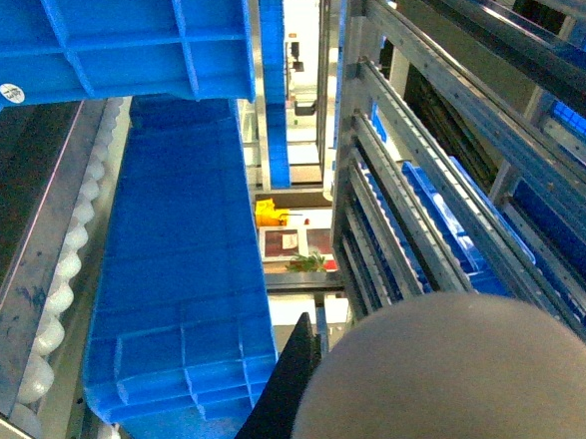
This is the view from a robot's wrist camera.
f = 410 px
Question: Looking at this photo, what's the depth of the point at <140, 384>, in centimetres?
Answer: approximately 32.2 cm

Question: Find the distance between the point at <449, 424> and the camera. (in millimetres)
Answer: approximately 60 mm

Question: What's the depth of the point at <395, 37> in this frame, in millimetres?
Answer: approximately 777 mm

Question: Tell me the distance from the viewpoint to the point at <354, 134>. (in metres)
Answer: approximately 1.141 m

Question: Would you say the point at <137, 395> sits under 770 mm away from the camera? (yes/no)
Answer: yes

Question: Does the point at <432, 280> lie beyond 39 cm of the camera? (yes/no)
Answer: yes

